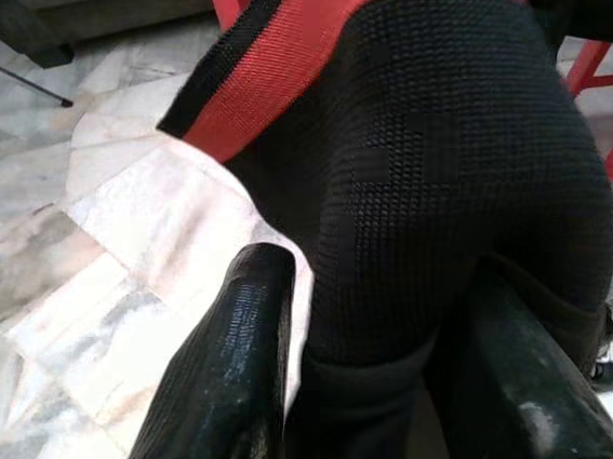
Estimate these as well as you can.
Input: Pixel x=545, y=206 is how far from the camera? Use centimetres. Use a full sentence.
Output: In camera coordinates, pixel x=545, y=206 has a depth of 5.9 centimetres.
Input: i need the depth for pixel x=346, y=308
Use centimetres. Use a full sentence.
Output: The camera sees pixel x=346, y=308 at a depth of 6.5 centimetres.
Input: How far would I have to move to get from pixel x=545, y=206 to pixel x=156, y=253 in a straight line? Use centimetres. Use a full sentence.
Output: The real-world distance between pixel x=545, y=206 and pixel x=156, y=253 is approximately 111.8 centimetres.
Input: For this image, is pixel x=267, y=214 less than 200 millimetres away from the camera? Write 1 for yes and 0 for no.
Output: 1
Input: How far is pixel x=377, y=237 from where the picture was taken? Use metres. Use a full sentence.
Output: From the lens, pixel x=377, y=237 is about 0.060 metres away.
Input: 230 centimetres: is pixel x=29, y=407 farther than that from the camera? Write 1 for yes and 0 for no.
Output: 0
